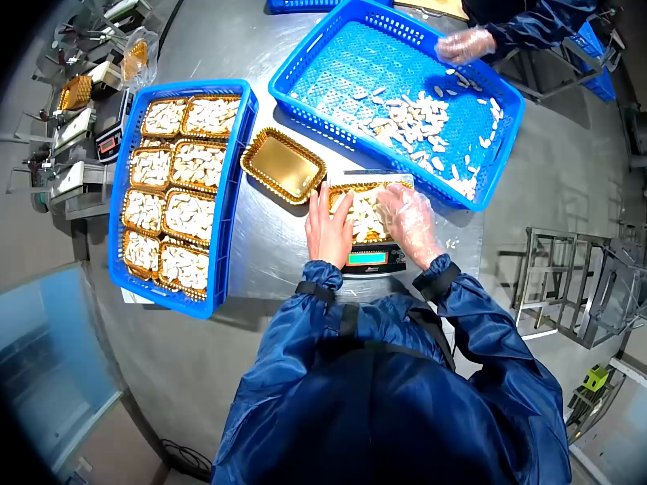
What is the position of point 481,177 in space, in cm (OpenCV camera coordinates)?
(41.3, -17.5, 54.7)

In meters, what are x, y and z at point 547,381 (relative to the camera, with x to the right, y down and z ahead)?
(0.273, 0.180, 0.176)

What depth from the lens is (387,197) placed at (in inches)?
17.82

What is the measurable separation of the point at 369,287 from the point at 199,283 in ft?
1.490

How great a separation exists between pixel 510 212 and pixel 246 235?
1.586 metres

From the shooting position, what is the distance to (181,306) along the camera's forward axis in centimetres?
59.7

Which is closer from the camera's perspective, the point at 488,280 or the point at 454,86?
the point at 454,86

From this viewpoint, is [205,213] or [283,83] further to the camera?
[205,213]

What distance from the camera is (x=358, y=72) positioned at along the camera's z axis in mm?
549

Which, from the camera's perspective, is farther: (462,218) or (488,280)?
(488,280)

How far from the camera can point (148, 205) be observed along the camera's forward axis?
0.579 m

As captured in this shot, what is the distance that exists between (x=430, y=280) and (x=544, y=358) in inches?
87.57

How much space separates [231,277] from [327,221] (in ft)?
1.183

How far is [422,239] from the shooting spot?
39.9 cm

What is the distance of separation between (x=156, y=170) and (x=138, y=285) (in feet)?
1.120

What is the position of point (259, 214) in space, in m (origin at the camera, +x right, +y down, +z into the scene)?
(-0.162, -0.071, 0.613)

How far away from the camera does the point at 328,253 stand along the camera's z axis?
0.437 m

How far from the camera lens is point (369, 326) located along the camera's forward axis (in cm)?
43.3

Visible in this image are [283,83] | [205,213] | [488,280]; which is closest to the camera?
[283,83]

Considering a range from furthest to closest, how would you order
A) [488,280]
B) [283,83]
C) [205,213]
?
[488,280]
[205,213]
[283,83]

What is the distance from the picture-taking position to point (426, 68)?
0.533m

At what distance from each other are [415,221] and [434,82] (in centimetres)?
46.0

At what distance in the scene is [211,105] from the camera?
53.8 cm
